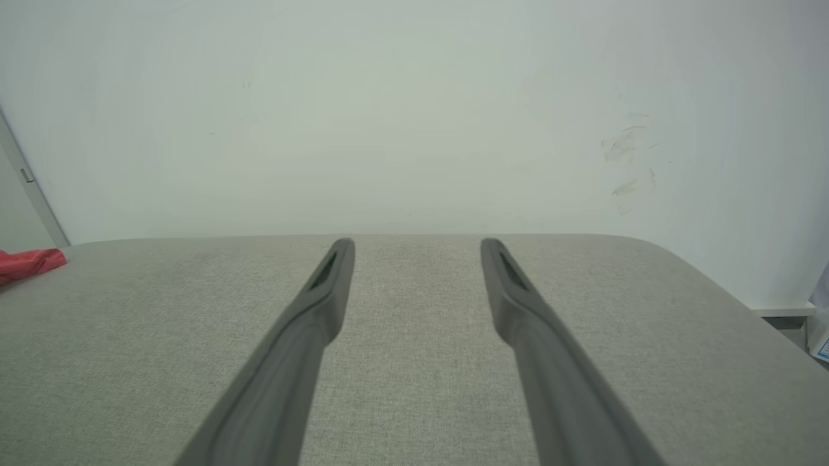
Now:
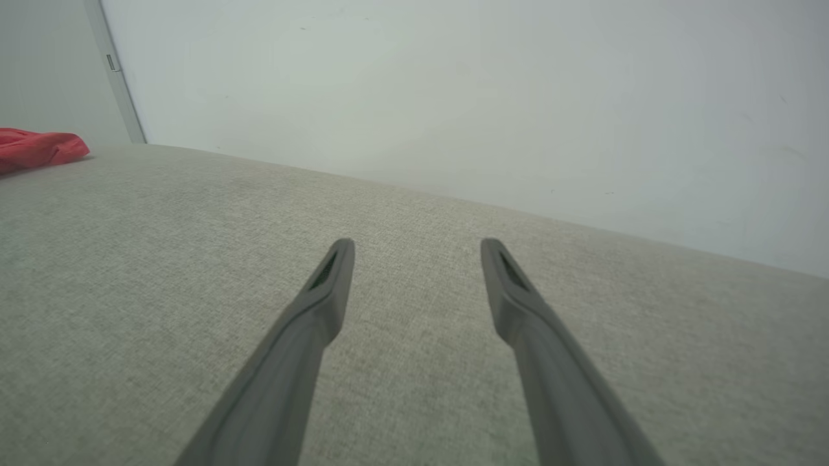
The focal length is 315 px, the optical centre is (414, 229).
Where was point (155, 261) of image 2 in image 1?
[184, 304]
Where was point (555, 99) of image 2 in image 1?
[394, 163]
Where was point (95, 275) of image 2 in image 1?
[154, 318]
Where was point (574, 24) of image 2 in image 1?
[393, 121]
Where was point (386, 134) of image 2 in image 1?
[292, 199]
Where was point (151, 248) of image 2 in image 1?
[176, 300]
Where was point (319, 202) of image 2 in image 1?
[260, 256]
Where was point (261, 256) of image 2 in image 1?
[241, 289]
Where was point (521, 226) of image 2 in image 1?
[376, 245]
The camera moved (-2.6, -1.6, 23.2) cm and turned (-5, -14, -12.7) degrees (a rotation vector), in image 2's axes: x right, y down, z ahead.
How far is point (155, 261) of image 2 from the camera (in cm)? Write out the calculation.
Same point in image 1: (184, 304)
Lens distortion: small
Without the rotation = (184, 304) rotated by (5, 14, 12.7) degrees = (281, 231)
Disparity in x = 281 - 155 = 126 px
Pixels from centre = 281 - 414 = -133 px
Depth = (focal length × move right - pixels from centre × move ahead) / disparity = (315 × (-2.6) - (-133) × 23.2) / 126 = (-819 - (-3085.6)) / 126 = 2266.6 / 126 = 18.0 cm
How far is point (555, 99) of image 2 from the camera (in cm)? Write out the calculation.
Same point in image 1: (394, 163)
Lens distortion: small
Without the rotation = (394, 163) rotated by (5, 14, 12.7) degrees = (490, 138)
Disparity in x = 490 - 555 = -65 px
Pixels from centre = 490 - 414 = 76 px
Depth = (focal length × move right - pixels from centre × move ahead) / disparity = (315 × (-2.6) - 76 × 23.2) / (-65) = (-819 - 1763.2) / (-65) = -2582.2 / (-65) = 39.7 cm
